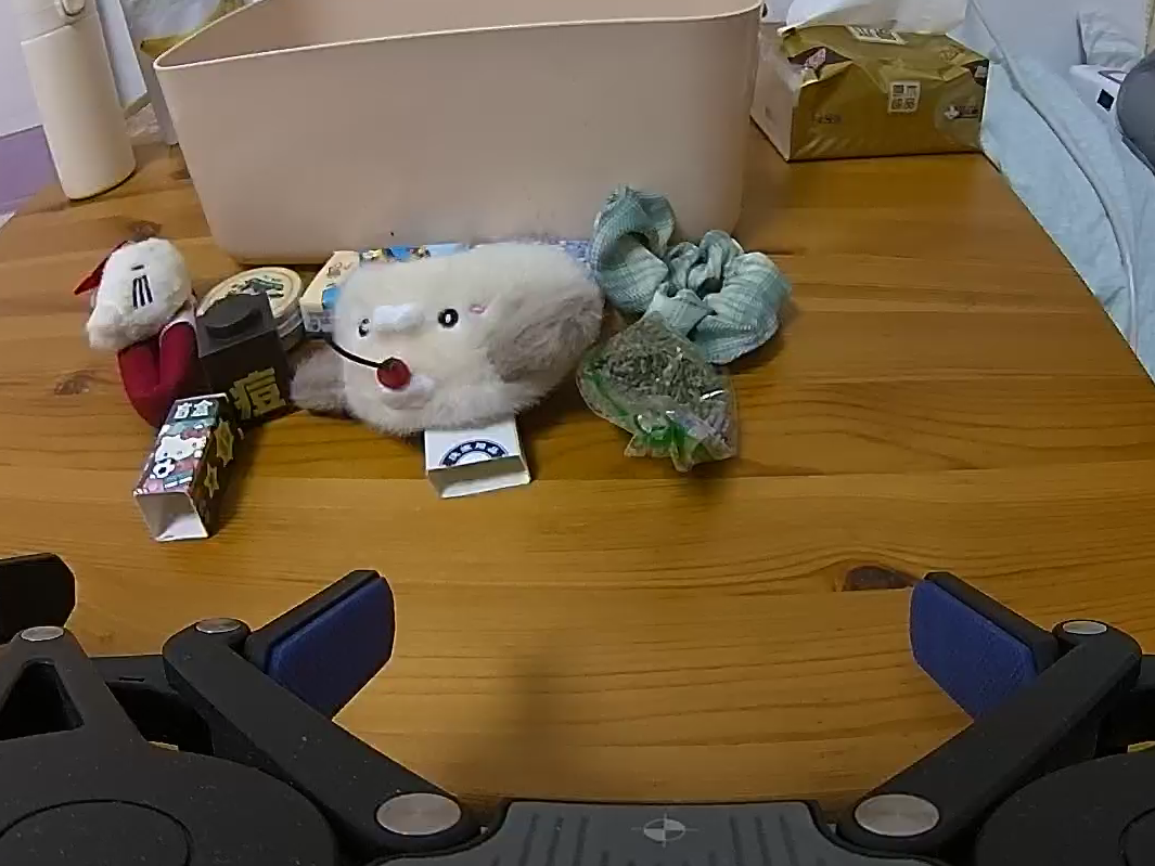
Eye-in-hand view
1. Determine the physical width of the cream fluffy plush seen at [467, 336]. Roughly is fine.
~0.06 m
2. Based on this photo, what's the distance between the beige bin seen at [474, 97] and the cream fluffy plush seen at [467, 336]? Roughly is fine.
~0.12 m
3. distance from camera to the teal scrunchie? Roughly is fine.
~0.30 m
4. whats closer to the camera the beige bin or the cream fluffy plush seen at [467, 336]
the cream fluffy plush
